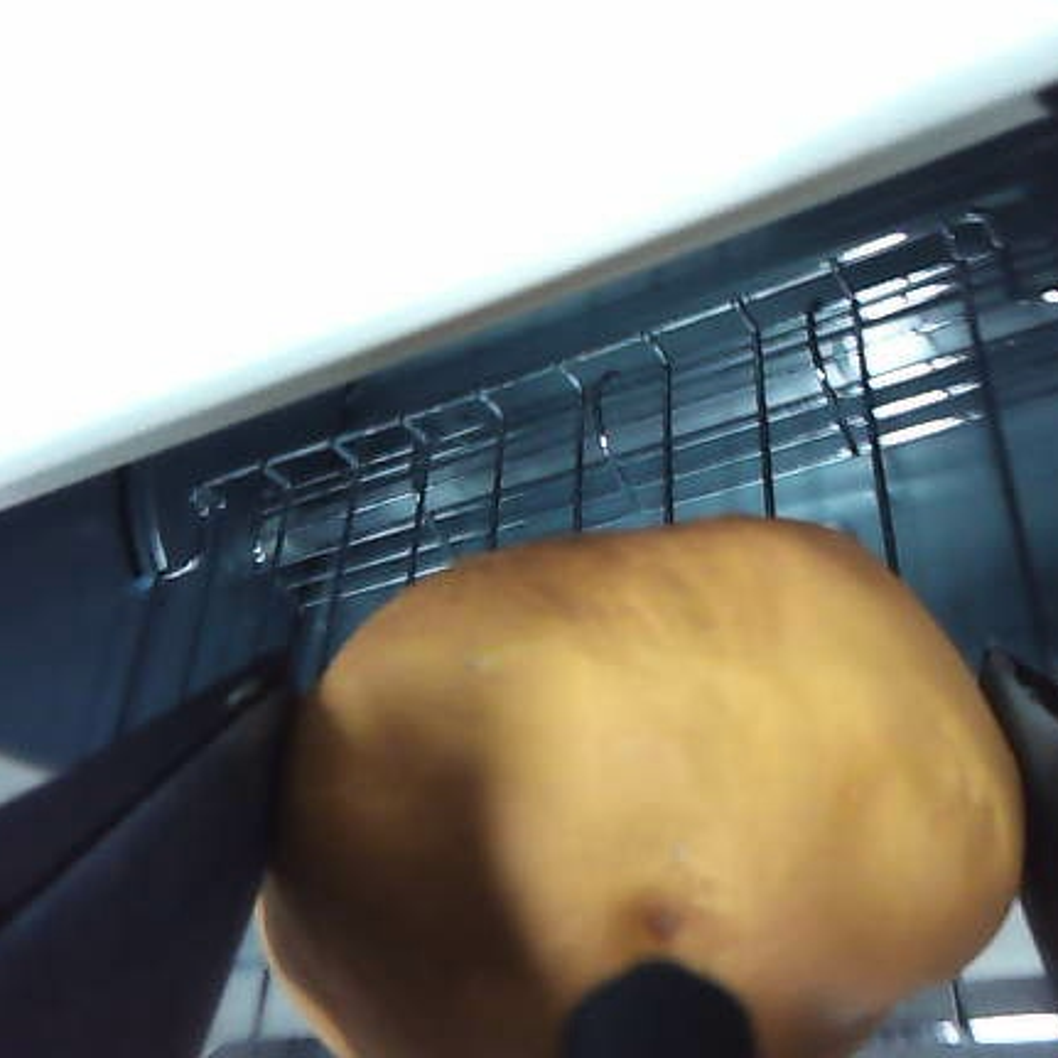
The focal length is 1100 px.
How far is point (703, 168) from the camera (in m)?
0.092
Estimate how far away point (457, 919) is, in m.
0.098
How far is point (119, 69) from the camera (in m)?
0.159
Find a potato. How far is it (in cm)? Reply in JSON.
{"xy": [646, 789], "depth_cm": 9.7}
